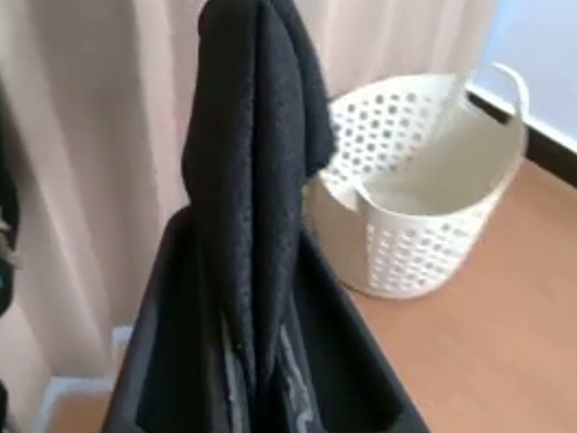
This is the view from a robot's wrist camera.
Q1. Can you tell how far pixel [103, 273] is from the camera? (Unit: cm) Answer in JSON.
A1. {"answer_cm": 131.0}

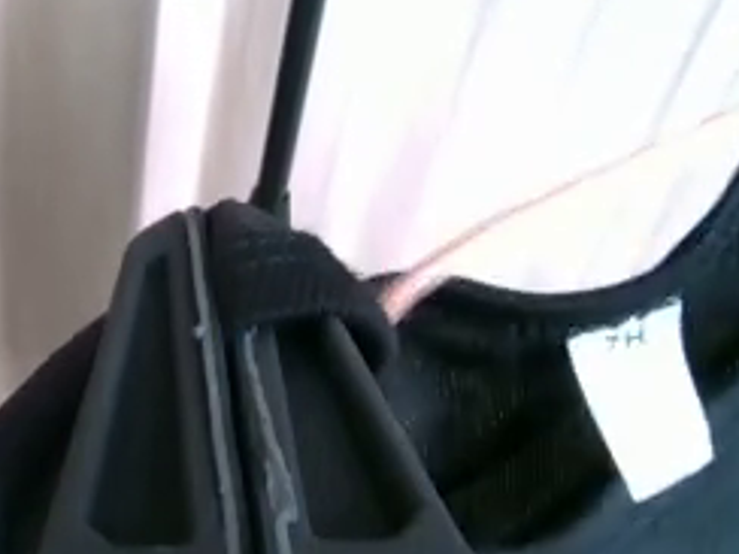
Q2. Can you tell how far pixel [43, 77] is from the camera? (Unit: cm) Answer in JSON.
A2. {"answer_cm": 77.4}

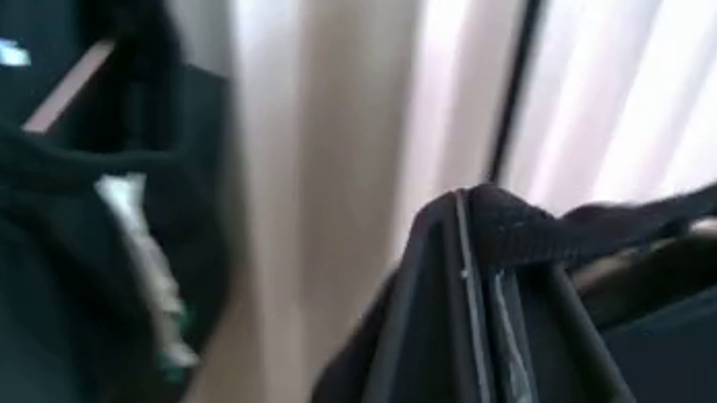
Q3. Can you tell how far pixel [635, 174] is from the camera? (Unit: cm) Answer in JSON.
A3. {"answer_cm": 112.9}

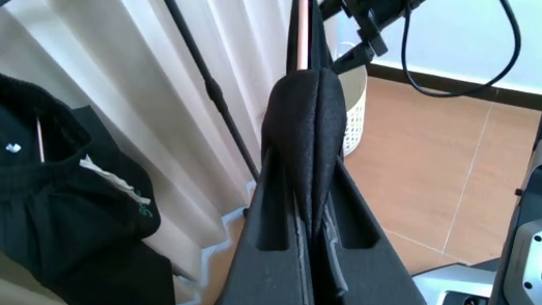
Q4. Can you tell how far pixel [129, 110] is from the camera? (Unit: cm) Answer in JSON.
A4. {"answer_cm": 93.1}

